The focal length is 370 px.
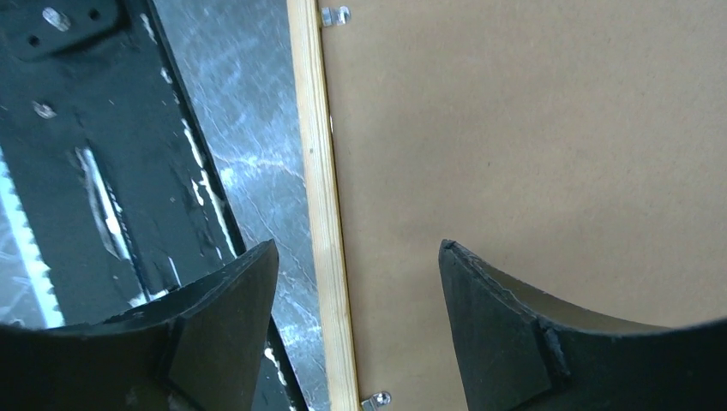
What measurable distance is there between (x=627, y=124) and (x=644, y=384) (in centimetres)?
20.0

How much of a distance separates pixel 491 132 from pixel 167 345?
7.18 inches

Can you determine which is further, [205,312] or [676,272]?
[676,272]

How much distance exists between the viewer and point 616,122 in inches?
7.85

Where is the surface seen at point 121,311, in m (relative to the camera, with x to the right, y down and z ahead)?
(-0.144, 0.062, 0.220)

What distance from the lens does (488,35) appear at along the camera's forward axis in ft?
0.653

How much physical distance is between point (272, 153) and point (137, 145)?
83mm

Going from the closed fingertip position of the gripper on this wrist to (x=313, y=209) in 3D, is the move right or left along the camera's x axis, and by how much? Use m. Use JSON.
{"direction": "left", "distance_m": 0.024}

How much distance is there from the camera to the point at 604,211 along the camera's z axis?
0.662 ft

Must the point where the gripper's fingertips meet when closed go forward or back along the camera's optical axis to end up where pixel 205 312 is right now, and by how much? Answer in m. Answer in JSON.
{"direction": "back", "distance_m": 0.070}

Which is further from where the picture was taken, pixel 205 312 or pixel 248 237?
pixel 248 237

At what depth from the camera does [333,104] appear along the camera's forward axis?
20.4 centimetres

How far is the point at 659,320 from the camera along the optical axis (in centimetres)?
20.1

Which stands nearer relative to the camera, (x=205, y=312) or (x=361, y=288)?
(x=205, y=312)

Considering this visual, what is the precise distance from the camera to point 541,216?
201 mm

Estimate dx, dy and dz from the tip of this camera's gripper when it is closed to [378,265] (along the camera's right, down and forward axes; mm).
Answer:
(11, 16, 54)

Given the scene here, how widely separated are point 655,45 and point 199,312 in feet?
0.825

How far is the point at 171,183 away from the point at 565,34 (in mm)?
238

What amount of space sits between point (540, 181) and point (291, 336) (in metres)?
0.165

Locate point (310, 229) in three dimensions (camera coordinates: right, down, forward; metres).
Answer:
(-0.027, 0.012, 0.199)

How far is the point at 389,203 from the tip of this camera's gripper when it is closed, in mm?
59

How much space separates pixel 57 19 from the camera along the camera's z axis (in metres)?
0.219

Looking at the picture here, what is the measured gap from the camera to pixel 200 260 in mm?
220

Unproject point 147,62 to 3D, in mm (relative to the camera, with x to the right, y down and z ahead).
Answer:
(-130, -88, 222)

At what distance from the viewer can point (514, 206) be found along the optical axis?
0.656 feet
